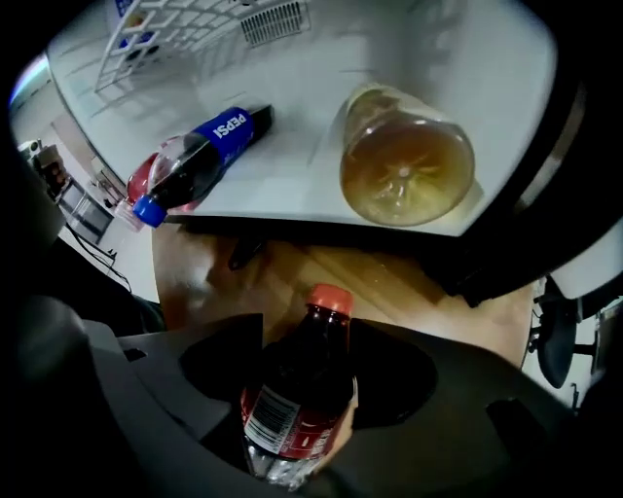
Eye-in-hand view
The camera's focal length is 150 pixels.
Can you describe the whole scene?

A dark gripper holds a bottle of dark soda with a red cap and red label above a wooden surface. Beyond it is a white compartment with a Pepsi bottle, a bottle of amber liquid and a white plastic grid. Parts of a room show at the sides of the wide-angle view.

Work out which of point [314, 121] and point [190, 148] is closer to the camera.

Point [190, 148] sits closer.

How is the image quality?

Somewhat soft, with fisheye distortion and dark edges

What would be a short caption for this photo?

Gripper holding a soda bottle near drinks

